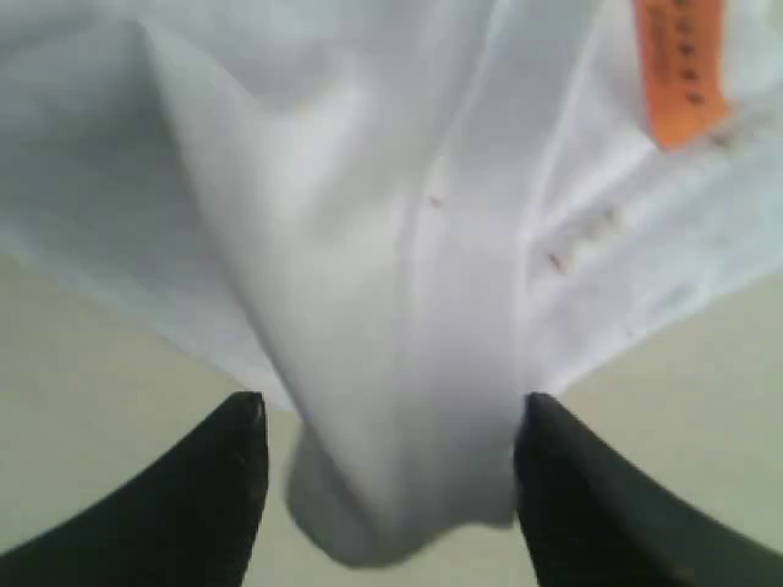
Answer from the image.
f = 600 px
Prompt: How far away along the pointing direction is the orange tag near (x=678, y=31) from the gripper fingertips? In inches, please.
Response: Roughly 2.2in

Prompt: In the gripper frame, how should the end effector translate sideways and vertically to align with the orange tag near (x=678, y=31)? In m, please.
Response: 0.071m to the right and 0.074m up

